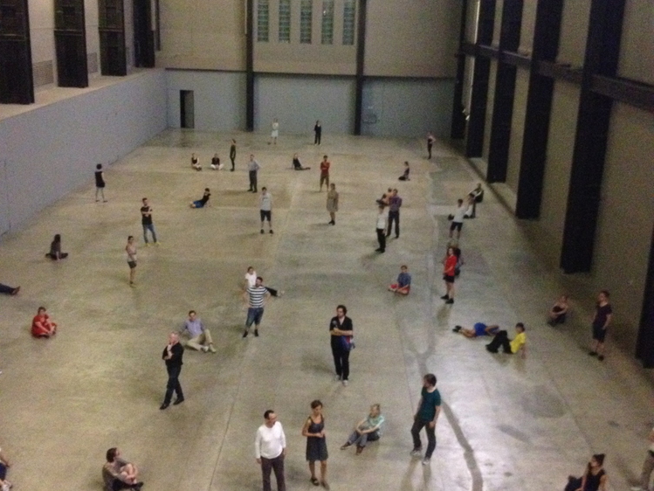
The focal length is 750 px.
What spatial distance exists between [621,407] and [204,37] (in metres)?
36.0

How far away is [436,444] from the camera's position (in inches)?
474

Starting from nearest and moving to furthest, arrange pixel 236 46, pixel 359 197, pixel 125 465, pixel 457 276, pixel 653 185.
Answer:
pixel 125 465 → pixel 653 185 → pixel 457 276 → pixel 359 197 → pixel 236 46

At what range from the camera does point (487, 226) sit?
25534 mm

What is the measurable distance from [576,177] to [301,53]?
2621cm

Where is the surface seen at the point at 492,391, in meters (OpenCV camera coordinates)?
(3.12, 2.75, 14.06)

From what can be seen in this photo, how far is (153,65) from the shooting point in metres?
43.7

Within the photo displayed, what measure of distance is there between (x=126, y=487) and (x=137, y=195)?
62.7ft

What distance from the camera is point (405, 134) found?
45409mm

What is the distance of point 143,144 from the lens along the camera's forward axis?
130 feet

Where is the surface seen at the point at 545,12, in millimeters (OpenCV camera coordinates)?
(7454, -7945, 25504)

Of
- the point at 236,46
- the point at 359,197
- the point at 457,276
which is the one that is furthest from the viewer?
the point at 236,46

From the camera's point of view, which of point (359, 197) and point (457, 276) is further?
point (359, 197)

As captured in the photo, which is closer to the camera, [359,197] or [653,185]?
[653,185]

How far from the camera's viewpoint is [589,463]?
9.96m

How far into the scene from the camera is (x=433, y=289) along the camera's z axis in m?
19.5

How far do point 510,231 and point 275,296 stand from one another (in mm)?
9989

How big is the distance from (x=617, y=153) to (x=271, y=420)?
13.2m

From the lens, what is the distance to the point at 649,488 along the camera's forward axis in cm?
1107

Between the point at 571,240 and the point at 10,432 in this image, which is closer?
the point at 10,432

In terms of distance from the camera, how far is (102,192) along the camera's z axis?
2739cm

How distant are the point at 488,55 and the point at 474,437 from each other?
2617 centimetres

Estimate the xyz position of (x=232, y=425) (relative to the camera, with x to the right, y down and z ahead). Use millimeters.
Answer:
(-1589, 3039, 12585)
